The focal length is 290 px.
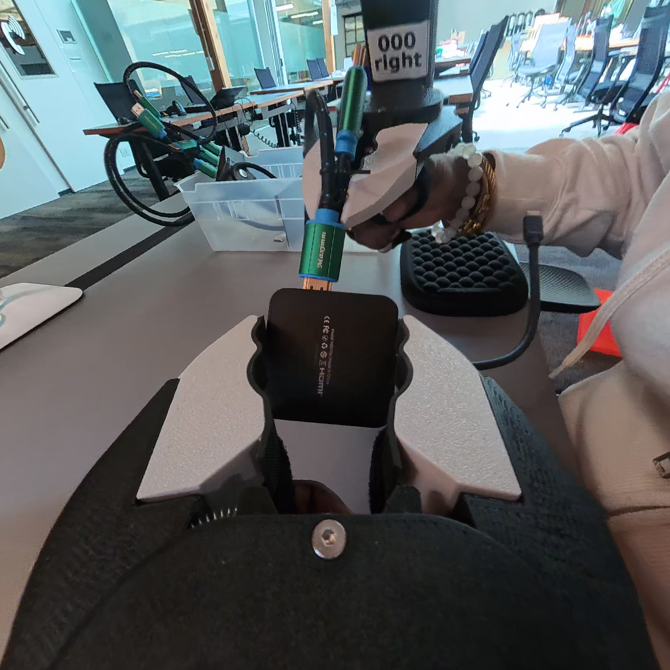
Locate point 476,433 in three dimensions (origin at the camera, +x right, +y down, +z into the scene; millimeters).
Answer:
(35, 25, 72)

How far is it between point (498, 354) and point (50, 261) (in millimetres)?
695

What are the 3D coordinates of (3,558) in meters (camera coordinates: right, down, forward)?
(-0.195, 0.132, 0.167)

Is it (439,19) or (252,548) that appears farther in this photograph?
(439,19)

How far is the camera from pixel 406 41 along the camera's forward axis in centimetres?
18.9

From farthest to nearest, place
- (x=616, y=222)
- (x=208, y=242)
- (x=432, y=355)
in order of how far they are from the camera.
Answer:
(x=208, y=242)
(x=616, y=222)
(x=432, y=355)

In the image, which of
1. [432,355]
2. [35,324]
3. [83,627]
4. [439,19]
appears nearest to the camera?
[83,627]

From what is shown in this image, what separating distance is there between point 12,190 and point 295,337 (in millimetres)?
5246

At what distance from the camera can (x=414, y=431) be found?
73 millimetres

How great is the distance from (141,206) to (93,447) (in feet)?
1.289

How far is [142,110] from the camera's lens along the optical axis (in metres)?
0.389

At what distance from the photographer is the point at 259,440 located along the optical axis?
7.0 cm

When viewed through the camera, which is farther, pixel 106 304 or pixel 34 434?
pixel 106 304

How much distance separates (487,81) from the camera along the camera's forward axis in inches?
188.70

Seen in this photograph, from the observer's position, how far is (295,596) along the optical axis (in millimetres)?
42

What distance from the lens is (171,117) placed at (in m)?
2.174

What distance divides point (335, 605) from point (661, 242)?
250 millimetres

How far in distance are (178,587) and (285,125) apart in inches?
186.26

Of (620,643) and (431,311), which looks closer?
(620,643)

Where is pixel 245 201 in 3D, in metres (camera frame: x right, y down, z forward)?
(-0.120, -0.179, 0.395)

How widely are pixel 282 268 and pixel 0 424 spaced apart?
31.6 centimetres

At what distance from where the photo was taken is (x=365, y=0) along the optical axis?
176mm

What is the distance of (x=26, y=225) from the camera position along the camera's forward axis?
3.097 metres
